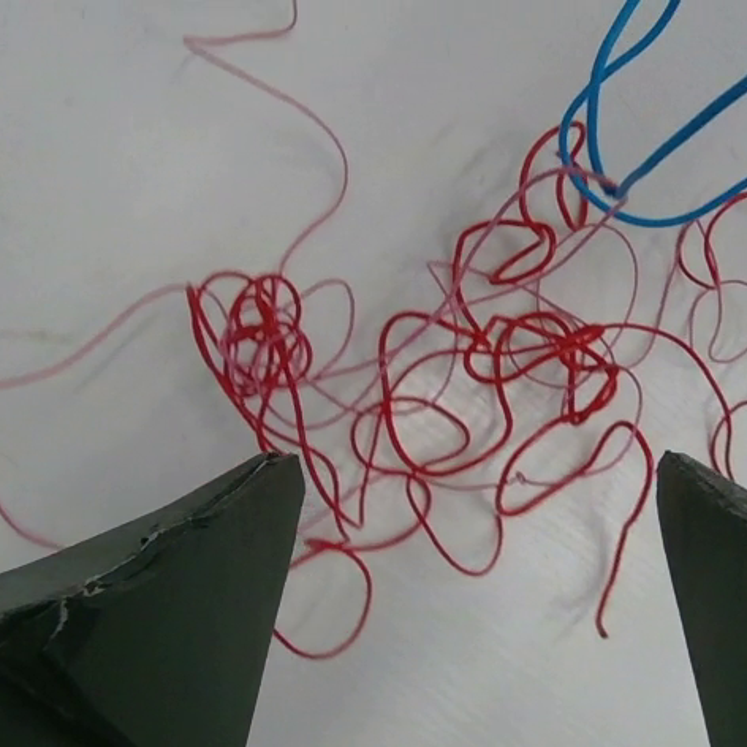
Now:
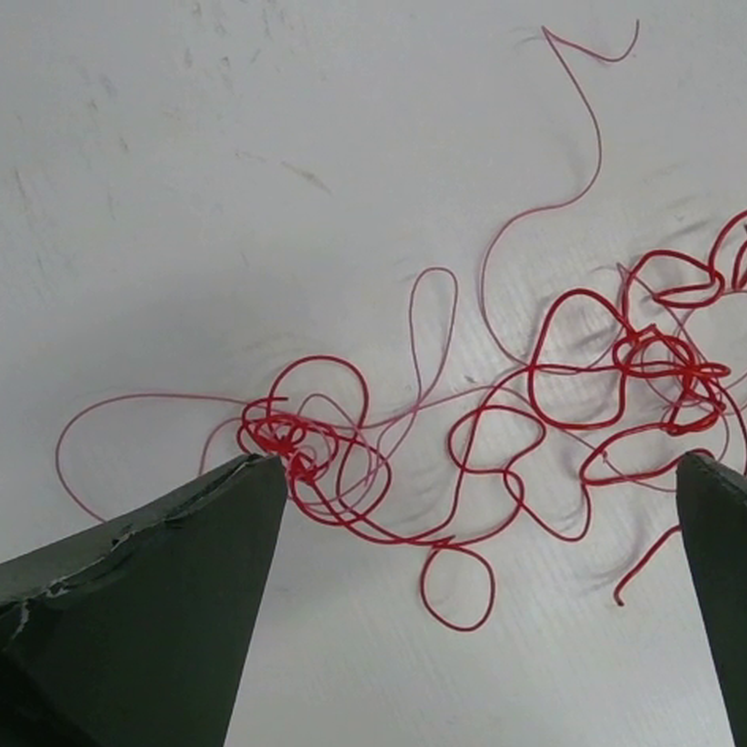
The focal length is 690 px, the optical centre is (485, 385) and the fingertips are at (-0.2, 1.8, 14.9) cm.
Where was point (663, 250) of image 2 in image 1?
[477, 224]
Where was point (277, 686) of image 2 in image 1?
out of view
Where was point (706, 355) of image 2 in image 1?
[580, 315]
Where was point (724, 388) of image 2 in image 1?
[610, 346]
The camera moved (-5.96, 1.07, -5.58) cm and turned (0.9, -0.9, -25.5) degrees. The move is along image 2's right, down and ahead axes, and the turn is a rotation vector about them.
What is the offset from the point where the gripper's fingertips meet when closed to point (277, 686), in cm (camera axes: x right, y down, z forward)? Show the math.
Same point in image 1: out of view, so can't triangulate
Estimated depth: about 31.6 cm
Right of the camera = (x - centre x) * depth / focal length = (277 - 485) * 31.6 / 690 = -9.5 cm
Down from the camera = (y - centre y) * depth / focal length = (686 - 385) * 31.6 / 690 = 13.8 cm
From the fingertips = (right, down, depth) - fingertips = (-9.5, 13.8, 31.6) - (-0.2, 1.8, 14.9) = (-9.3, 12.0, 16.7) cm
Is that point where the fingertips would close? no
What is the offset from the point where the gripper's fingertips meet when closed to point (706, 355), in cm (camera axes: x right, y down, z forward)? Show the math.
Same point in image 1: (580, 315)
Lens distortion: small
Corrected for the turn = (580, 315) rotated by (-0.9, 0.9, 25.5) degrees = (609, 376)
Parallax in x = 609 - 706 = -97 px
Pixels from centre = 609 - 485 = 124 px
Depth = (focal length * move right - pixels from centre * move ahead) / parallax = (690 * (-5.96) - 124 * (-5.58)) / (-97) = (-4112.4 - (-691.92)) / (-97) = -3420.48 / (-97) = 35.3 cm
Right of the camera = (x - centre x) * depth / focal length = (706 - 485) * 35.3 / 690 = 11.3 cm
Down from the camera = (y - centre y) * depth / focal length = (355 - 385) * 35.3 / 690 = -1.5 cm
From the fingertips = (right, down, depth) - fingertips = (11.3, -1.5, 35.3) - (-0.2, 1.8, 14.9) = (11.5, -3.3, 20.4) cm
Is that point where the fingertips would close? no
